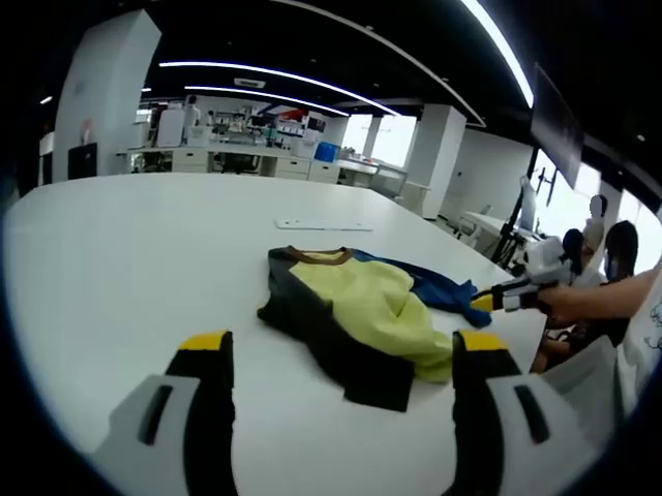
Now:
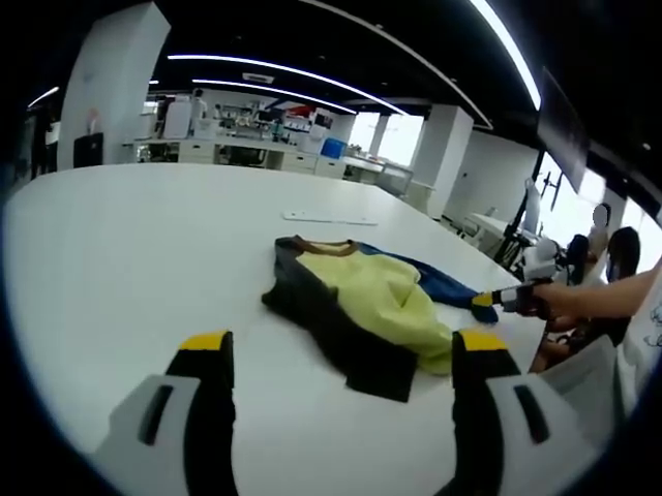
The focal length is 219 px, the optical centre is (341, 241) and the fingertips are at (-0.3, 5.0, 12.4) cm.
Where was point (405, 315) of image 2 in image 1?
[401, 326]
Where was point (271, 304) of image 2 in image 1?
[267, 318]
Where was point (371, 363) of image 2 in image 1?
[369, 374]
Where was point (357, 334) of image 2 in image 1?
[353, 347]
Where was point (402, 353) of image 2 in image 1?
[399, 364]
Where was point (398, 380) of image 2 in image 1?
[396, 390]
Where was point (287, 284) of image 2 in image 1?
[280, 297]
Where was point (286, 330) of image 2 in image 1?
[282, 344]
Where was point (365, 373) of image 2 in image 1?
[363, 385]
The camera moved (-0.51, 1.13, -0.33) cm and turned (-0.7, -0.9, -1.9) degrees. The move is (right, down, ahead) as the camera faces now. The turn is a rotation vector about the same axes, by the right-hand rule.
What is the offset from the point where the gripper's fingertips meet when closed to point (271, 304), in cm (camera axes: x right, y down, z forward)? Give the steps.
In image 1: (267, 318)
Lens distortion: small
Without the rotation = (267, 318) rotated by (0.7, 0.9, 1.9) degrees = (269, 312)
Parallax in y = 312 − 304 = 8 px, too small to triangulate
Depth by eye ≈ 25.4 cm
Right of the camera ≈ -8.7 cm
Down from the camera ≈ 7.8 cm
Offset = (right, down, depth) − fingertips = (-8.7, 7.8, 25.4) − (-0.3, 5.0, 12.4) = (-8.4, 2.8, 13.0) cm
Between the fingers? no
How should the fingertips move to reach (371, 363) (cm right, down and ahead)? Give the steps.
In image 1: (369, 374)
Lens distortion: too large to triangulate
Depth by eye ≈ 21.6 cm
Right of the camera ≈ 3.4 cm
Down from the camera ≈ 13.6 cm
Offset = (right, down, depth) − fingertips = (3.4, 13.6, 21.6) − (-0.3, 5.0, 12.4) = (3.7, 8.6, 9.2) cm
Between the fingers? no
